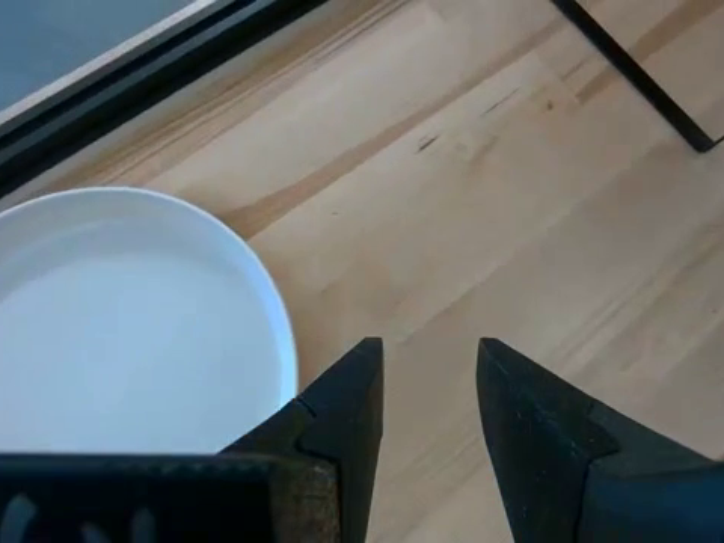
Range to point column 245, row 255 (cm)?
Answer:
About 23.3 cm.
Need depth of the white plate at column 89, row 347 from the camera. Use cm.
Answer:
About 24.0 cm.
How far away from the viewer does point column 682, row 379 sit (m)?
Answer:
About 0.229 m.
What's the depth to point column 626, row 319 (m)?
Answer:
About 0.237 m.
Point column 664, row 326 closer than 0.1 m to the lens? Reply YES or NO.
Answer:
NO.
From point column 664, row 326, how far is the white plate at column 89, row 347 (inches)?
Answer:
About 11.1 in.
